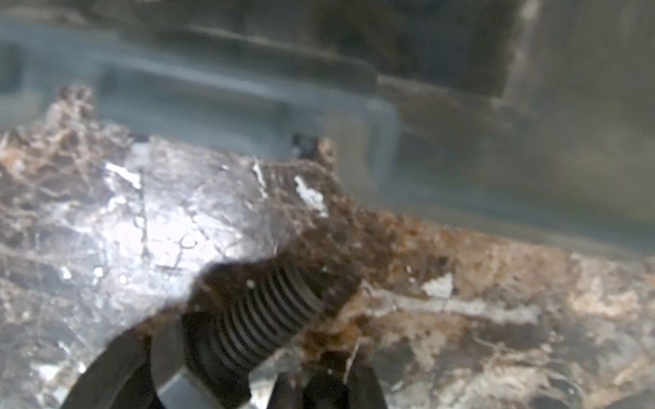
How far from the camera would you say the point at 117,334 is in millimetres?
107

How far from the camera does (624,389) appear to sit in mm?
107

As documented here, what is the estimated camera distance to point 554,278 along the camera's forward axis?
0.319 ft

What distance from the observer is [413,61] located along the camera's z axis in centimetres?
8.0

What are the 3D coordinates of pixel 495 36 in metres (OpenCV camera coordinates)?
(0.033, -0.031, 0.078)

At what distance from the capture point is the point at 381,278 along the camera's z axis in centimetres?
9.9

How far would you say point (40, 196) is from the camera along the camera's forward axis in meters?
0.095

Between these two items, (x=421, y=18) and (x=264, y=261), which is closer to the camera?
(x=421, y=18)

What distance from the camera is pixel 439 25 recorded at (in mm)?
78

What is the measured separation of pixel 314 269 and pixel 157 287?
3.8 cm

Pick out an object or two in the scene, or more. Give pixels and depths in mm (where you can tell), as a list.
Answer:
- marble tabletop [636, 398]: 108 mm
- organizer box [570, 173]

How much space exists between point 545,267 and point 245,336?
0.067m

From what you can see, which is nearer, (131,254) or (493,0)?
(493,0)

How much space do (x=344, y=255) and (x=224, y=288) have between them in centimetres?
3.0

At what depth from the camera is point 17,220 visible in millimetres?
98

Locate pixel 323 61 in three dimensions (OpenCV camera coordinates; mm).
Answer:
(-1, -27, 81)

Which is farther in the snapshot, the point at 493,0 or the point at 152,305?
the point at 152,305
